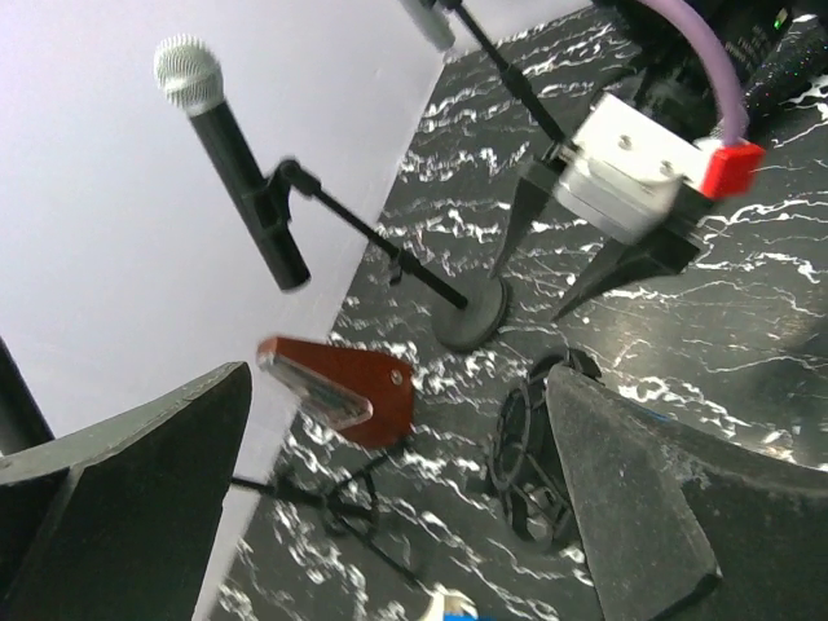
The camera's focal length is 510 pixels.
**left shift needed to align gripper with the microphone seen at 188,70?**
yes

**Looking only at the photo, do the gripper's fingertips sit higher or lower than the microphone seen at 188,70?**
lower

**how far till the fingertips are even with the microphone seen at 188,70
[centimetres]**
30.9 centimetres

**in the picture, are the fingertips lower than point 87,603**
no

